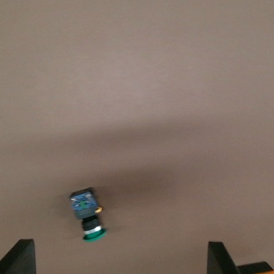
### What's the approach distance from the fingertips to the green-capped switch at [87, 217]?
Approx. 29.1 cm

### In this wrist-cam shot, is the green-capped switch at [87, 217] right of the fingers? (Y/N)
N

